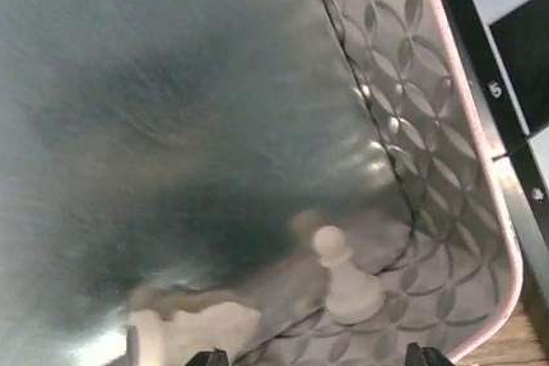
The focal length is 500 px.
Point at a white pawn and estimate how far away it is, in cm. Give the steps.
Pixel: (356, 297)
Edges: (313, 241), (369, 317)
Size in the image = √((369 - 313)² + (317 - 241)²) = 94 px
Real size ≈ 2.5 cm
Distance from the camera = focal length × real size / size in the image = 500 × 2.5 / 94 = 13.3 cm
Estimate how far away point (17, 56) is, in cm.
10.6
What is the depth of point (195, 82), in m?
0.119
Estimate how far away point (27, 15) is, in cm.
10.5
